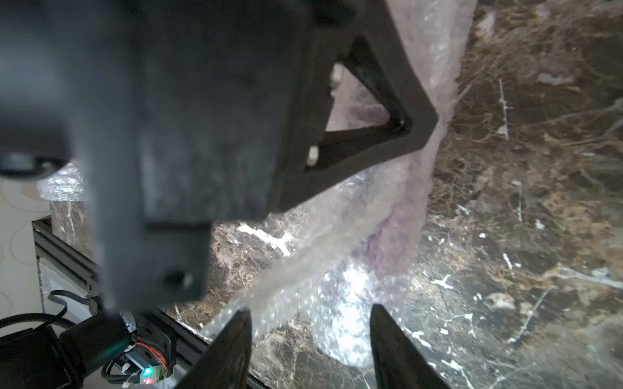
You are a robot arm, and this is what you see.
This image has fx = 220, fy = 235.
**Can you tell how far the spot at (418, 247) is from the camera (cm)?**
16.3 centimetres

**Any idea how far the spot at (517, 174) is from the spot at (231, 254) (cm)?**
24.9 centimetres

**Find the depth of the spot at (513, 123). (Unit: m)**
0.132 metres

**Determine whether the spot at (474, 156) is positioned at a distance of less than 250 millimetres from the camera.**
yes

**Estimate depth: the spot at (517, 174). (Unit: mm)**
135 millimetres

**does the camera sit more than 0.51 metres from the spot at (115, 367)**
no

